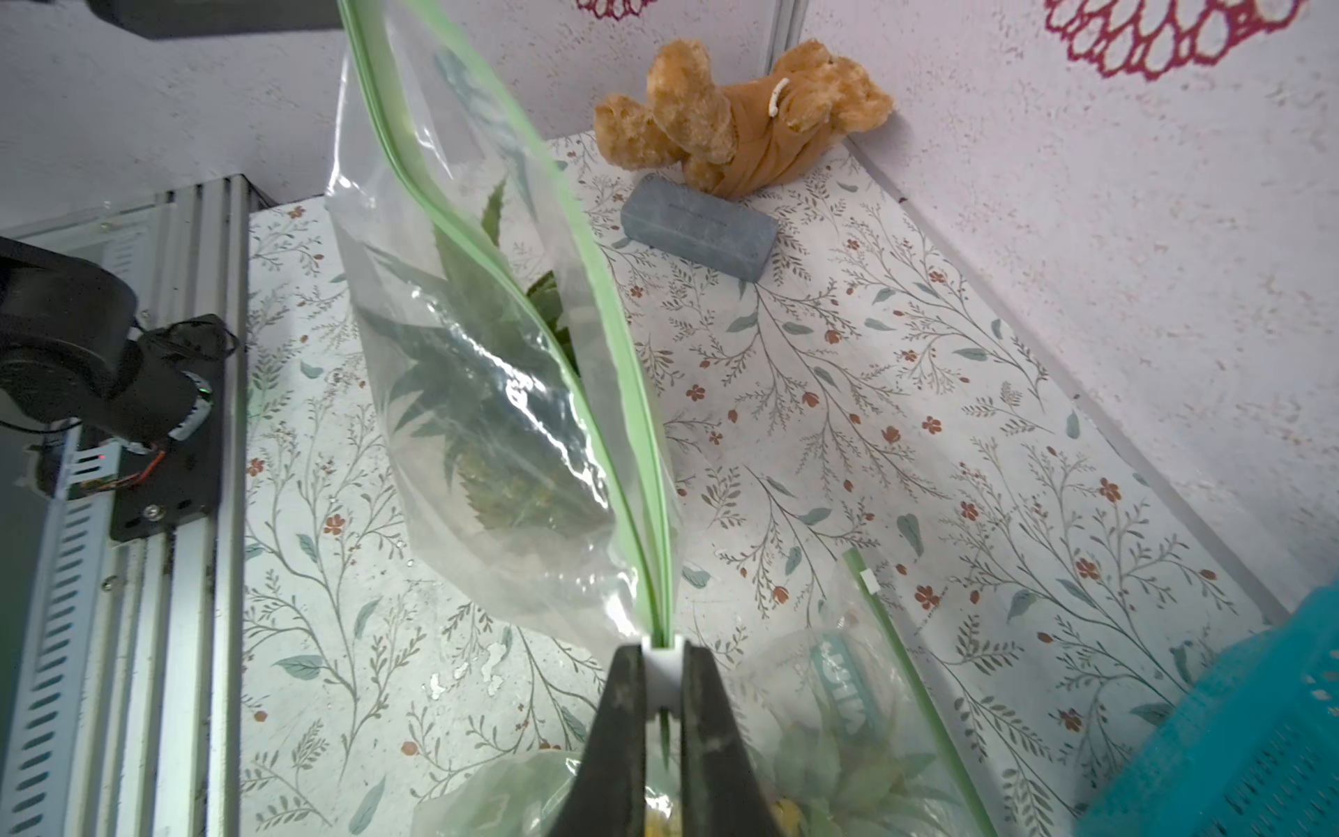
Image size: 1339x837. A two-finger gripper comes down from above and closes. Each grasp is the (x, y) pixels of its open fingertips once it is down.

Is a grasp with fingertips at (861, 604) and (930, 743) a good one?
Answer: No

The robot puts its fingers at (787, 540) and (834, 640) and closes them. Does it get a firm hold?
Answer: No

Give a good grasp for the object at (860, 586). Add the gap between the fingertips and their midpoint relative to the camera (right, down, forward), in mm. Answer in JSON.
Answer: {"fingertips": [[857, 656], [904, 598]], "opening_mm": 55, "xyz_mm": [156, 145, 336]}

